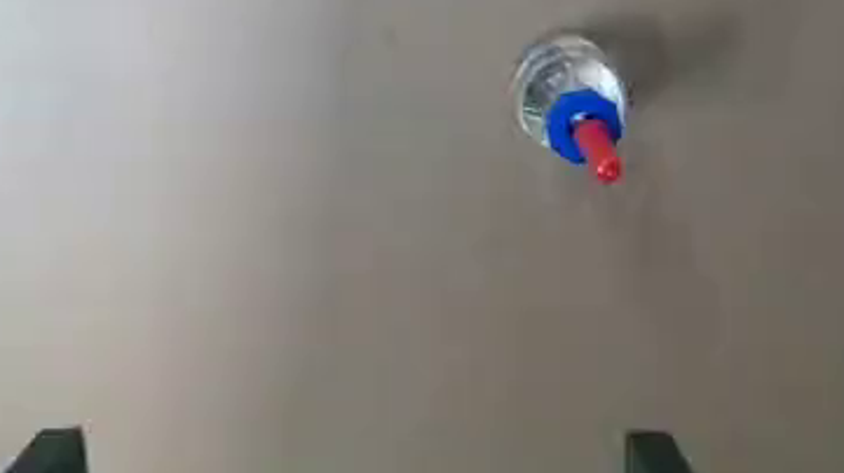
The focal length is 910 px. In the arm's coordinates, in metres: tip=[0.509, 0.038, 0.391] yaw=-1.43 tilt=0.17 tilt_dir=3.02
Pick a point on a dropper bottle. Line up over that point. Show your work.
Dropper bottle: pixel (568, 108)
Going straight down, the gripper lands at: (429, 33)
Offset right in the image ≈ 0.069 m
Offset up in the image ≈ -0.017 m
Image right, in the arm's axes = (cos(yaw), sin(yaw)) = (cos(-1.43), sin(-1.43)) = (0.140, -0.990)
Image up, in the arm's axes = (-sin(yaw), cos(yaw)) = (0.990, 0.140)
Move = offset right · image right + offset up · image up = 0.069 · (0.140, -0.990) + (-0.017) · (0.990, 0.140) = (-0.007, -0.071) m
New position = tip + move = (0.509, 0.038) + (-0.007, -0.071) = (0.502, -0.033) m
Distance to move = √((-0.007)² + (-0.071)²) = 0.071 m
Already lined up (within 0.02 m)? 0.071 ≥ 0.02, so no
